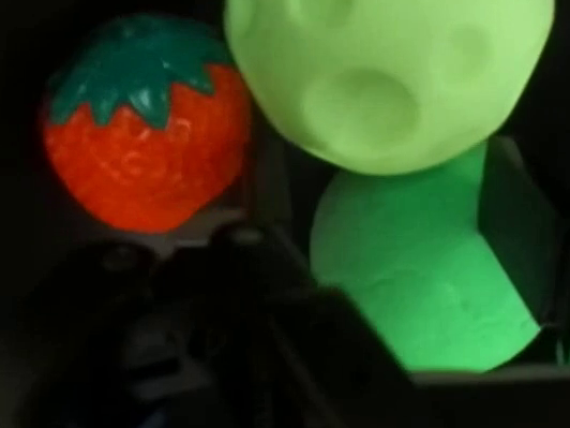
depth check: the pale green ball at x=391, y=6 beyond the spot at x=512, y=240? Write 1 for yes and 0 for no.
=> 0
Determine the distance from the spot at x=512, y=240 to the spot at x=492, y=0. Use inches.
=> 2 inches.
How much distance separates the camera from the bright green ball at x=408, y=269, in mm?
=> 172 millimetres.
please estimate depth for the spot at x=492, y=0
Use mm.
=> 129 millimetres.
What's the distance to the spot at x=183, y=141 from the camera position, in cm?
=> 15 centimetres.
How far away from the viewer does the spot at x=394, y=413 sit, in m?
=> 0.08 metres.
